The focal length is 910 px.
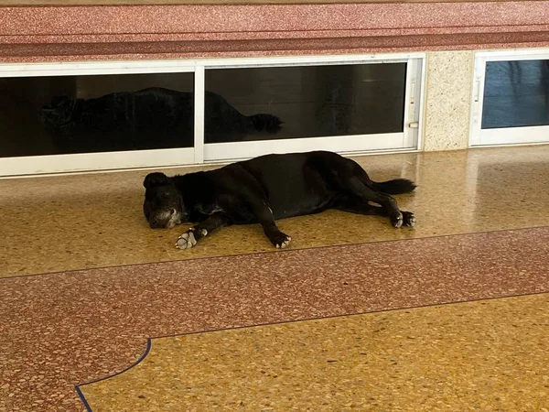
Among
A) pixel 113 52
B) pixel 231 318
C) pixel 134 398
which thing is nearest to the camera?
pixel 134 398

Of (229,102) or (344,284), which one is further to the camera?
(229,102)

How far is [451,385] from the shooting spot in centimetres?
250

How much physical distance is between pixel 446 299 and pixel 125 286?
1.11 m

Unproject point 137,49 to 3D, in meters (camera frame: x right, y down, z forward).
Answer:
(-0.67, -0.76, 4.44)

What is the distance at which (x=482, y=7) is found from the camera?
4879mm

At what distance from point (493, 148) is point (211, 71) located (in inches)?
68.4

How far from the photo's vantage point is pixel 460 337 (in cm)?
280

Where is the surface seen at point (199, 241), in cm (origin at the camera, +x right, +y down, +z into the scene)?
(-30, 14, 366)

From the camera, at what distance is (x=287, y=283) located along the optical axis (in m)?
3.23

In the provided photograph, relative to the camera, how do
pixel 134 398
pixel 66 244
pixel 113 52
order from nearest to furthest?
1. pixel 134 398
2. pixel 66 244
3. pixel 113 52

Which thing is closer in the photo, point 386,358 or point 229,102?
point 386,358

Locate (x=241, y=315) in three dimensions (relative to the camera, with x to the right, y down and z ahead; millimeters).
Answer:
(-109, 356, 2955)

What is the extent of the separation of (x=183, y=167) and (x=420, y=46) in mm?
1445

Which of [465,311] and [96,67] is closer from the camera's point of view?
[465,311]

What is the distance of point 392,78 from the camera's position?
5023mm

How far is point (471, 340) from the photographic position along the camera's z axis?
2.79 meters

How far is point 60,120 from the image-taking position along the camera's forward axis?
448 cm

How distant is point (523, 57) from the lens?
17.1 ft

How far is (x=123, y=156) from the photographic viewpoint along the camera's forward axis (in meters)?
4.61

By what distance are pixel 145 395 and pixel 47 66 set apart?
2.39 m

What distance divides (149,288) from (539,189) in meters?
2.20

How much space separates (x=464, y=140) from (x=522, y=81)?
0.50 m
